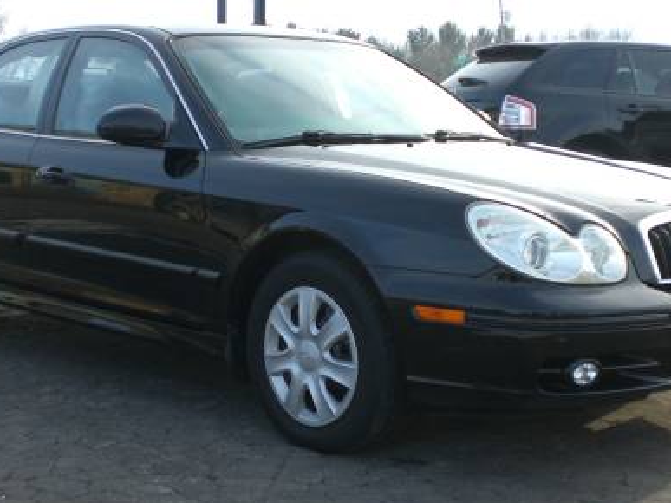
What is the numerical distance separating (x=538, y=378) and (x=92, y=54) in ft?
8.52

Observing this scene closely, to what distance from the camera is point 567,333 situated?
3.52m

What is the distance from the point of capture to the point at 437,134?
15.9ft

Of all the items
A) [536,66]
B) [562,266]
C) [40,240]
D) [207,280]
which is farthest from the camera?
[536,66]

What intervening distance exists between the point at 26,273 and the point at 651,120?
6049 millimetres

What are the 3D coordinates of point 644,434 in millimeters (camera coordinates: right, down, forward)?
(1116, 662, 4264)

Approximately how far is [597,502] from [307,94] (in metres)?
2.06

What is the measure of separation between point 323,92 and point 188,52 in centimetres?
58

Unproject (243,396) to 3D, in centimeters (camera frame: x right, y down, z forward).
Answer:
(-38, 59, 481)

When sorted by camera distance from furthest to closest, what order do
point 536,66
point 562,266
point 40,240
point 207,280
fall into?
point 536,66, point 40,240, point 207,280, point 562,266

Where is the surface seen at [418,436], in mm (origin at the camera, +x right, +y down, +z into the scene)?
(299, 665, 4227)

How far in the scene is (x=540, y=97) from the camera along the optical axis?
30.4 ft

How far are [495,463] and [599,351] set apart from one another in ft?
2.04

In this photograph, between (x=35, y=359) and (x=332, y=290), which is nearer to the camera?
(x=332, y=290)

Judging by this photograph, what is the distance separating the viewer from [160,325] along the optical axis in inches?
179

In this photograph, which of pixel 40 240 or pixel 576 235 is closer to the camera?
pixel 576 235

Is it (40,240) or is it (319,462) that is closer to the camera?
(319,462)

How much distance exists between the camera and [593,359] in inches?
141

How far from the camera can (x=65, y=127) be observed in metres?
5.09

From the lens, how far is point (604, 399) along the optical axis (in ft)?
12.0

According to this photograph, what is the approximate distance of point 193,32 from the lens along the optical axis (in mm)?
4885

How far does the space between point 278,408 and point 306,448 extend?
0.17 m

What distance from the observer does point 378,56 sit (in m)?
5.47
